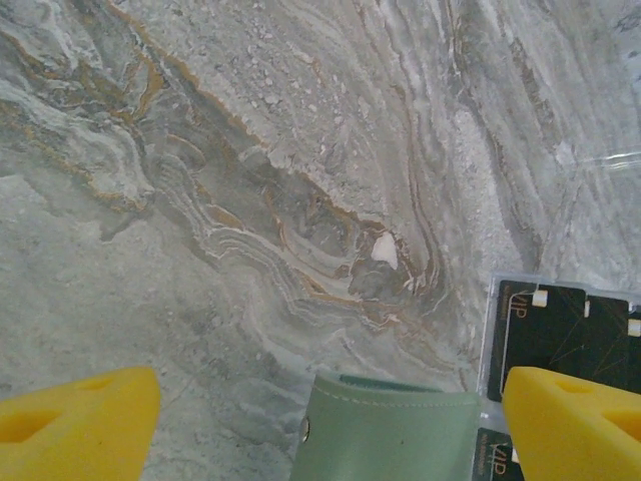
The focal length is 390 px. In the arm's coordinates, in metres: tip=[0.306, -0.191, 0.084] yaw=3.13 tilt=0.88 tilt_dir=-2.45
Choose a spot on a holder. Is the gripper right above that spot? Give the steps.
Holder: pixel (391, 436)
Spot straight below the gripper: (204, 347)
Error right in the picture ≈ 0.026 m
Error up in the picture ≈ -0.020 m
Picture right, in the arm's axes = (cos(yaw), sin(yaw)) = (cos(3.13), sin(3.13)) = (-1.000, 0.012)
Picture up, in the arm's axes = (-sin(yaw), cos(yaw)) = (-0.012, -1.000)
Move = error right · picture right + error up · picture up = 0.026 · (-1.000, 0.012) + (-0.020) · (-0.012, -1.000) = (-0.026, 0.020) m
New position = tip + move = (0.306, -0.191) + (-0.026, 0.020) = (0.280, -0.171) m
Length of the move = √((-0.026)² + 0.020²) = 0.033 m
Lined up (within 0.02 m)? 0.033 ≥ 0.02, so no
